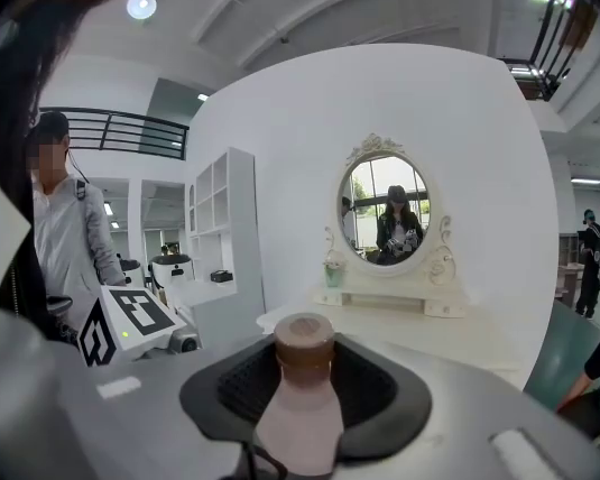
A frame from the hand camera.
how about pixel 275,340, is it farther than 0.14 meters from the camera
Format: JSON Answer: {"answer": false}
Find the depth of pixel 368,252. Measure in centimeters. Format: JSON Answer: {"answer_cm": 82.0}
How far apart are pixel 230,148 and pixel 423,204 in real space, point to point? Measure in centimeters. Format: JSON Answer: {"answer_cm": 136.5}
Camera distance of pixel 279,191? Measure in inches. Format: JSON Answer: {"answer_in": 47.3}
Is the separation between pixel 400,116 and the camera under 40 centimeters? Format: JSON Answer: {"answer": false}
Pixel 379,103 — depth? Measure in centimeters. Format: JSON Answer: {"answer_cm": 71.1}
